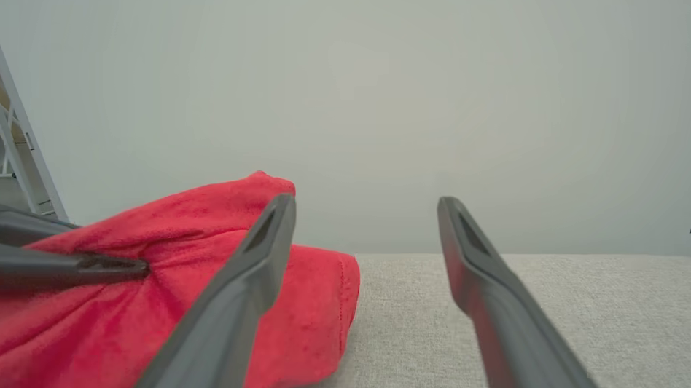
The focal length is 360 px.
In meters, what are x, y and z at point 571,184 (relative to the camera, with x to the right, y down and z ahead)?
(0.339, -0.014, 0.528)

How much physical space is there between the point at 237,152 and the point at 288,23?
0.227m

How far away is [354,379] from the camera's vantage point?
0.248 meters

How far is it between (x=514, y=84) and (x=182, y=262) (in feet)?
1.539

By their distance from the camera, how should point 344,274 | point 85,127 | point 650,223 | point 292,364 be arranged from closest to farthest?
point 292,364 → point 344,274 → point 650,223 → point 85,127

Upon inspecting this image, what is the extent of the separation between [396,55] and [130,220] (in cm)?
41.1

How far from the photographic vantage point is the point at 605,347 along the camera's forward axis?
0.256 metres

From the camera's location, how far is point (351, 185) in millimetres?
593

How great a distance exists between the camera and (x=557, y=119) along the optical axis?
48.9 cm

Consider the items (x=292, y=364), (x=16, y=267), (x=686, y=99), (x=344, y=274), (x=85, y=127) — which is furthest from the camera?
(x=85, y=127)

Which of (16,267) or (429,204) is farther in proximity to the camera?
(429,204)

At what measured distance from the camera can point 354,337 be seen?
11.10 inches

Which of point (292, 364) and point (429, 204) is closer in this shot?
point (292, 364)

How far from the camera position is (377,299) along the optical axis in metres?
0.323

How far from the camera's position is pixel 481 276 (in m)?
0.079

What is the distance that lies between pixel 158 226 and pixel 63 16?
59.4 centimetres

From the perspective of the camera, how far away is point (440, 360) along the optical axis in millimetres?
256

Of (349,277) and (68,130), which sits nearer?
(349,277)

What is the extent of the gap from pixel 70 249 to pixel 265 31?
424 millimetres

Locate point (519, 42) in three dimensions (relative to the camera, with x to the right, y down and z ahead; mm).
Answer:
(229, -200, 453)

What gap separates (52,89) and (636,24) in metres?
0.906

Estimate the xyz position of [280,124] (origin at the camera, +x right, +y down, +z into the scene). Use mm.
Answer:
(-104, -110, 567)

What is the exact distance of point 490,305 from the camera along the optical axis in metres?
0.073
